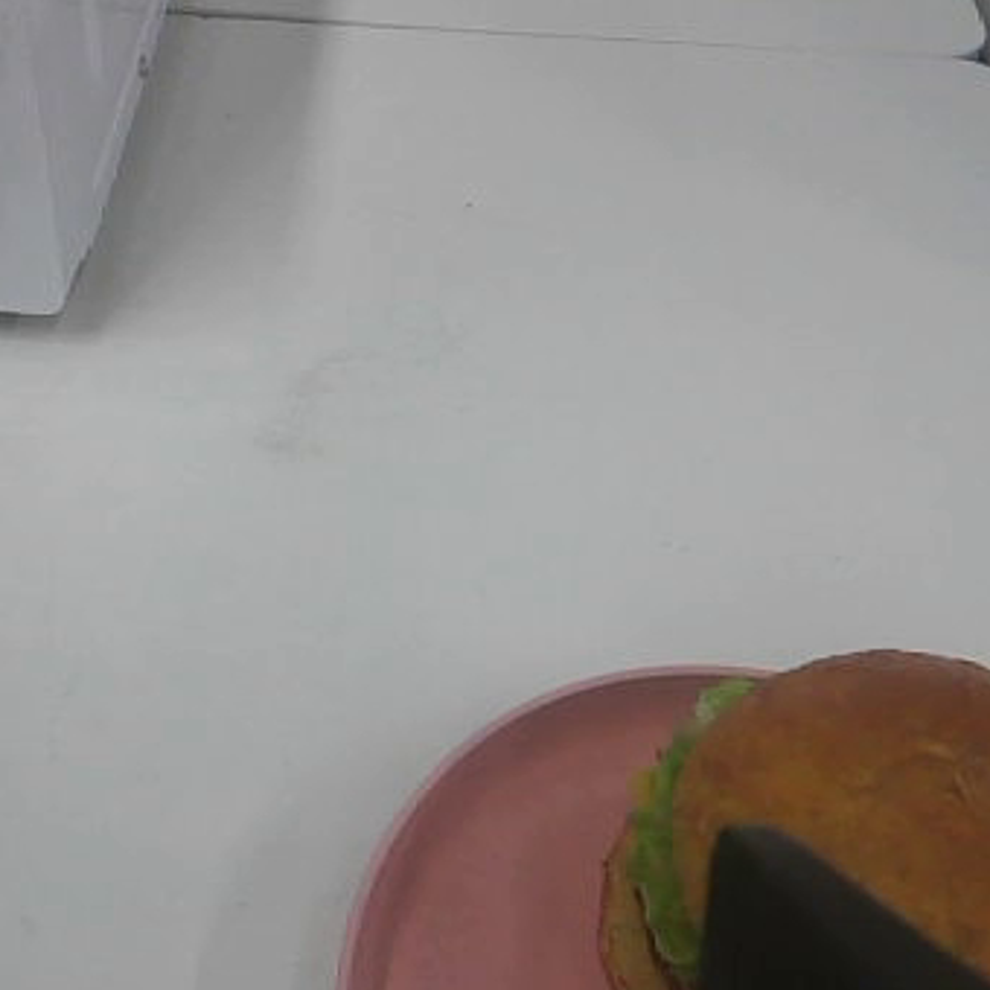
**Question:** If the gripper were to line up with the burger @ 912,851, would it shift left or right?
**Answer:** Right.

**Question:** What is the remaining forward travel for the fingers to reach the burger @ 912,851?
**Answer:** 10.9 cm.

